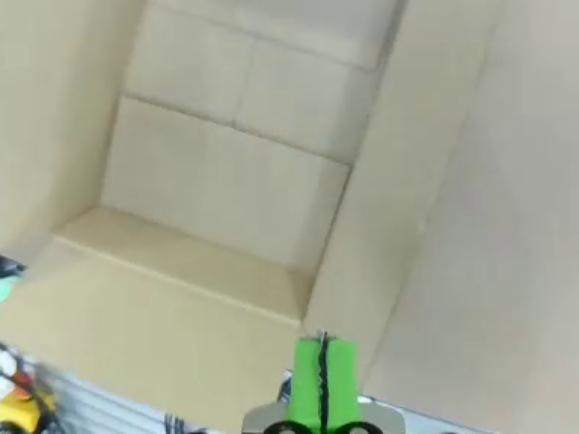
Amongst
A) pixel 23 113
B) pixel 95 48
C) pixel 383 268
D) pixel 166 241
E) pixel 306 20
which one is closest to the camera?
pixel 383 268

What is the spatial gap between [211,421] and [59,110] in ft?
0.928

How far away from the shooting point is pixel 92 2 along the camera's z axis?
16.45 inches

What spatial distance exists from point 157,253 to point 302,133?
0.180 m

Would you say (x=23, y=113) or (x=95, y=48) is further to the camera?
(x=95, y=48)

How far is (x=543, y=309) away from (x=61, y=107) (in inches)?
20.18

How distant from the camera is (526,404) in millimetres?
565

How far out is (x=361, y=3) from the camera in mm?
482

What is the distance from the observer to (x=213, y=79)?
52.1cm

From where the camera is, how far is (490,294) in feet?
1.765

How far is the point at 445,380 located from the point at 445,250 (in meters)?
0.152

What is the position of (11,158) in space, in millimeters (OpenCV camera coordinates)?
(-224, -47, 401)

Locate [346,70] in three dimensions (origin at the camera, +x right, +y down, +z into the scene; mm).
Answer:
(53, -138, 501)

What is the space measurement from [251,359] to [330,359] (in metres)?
0.315

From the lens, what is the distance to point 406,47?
0.374 metres

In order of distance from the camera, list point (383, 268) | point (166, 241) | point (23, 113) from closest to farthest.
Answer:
point (383, 268) → point (23, 113) → point (166, 241)

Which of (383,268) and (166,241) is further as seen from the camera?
(166,241)

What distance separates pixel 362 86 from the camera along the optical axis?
503 mm

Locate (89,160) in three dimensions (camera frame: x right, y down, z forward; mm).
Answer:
(-198, -56, 517)

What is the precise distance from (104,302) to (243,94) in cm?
23.5

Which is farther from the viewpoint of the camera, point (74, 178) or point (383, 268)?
point (74, 178)

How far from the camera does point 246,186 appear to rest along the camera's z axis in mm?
544

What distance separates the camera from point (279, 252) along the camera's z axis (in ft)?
1.830
